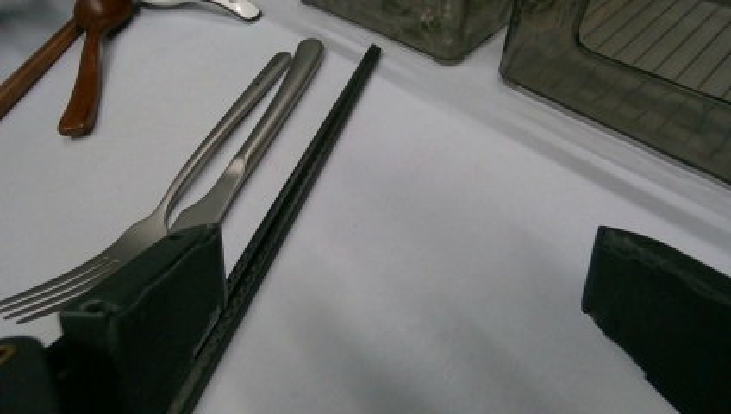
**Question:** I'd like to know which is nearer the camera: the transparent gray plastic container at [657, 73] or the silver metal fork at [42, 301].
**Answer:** Comparing how far the transparent gray plastic container at [657, 73] and the silver metal fork at [42, 301] are from the camera, the nearer is the silver metal fork.

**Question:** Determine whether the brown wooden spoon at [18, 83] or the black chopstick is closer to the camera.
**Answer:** Comparing the brown wooden spoon at [18, 83] and the black chopstick, the smaller distance from the camera belongs to the black chopstick.

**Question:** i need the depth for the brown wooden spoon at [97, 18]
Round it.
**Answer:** The brown wooden spoon at [97, 18] is at a depth of 28 centimetres.

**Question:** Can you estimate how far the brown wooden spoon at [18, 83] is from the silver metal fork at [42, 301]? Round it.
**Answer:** As the crow flies, the silver metal fork at [42, 301] to the brown wooden spoon at [18, 83] is 19 centimetres.

